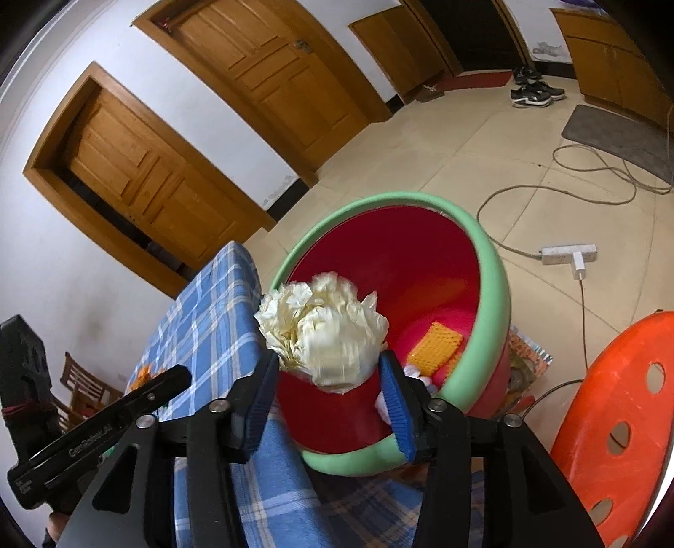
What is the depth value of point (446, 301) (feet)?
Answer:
1.1
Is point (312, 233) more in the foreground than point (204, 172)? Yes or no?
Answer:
Yes.
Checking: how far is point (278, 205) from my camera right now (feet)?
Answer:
6.0
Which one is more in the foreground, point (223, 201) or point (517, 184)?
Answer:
point (517, 184)
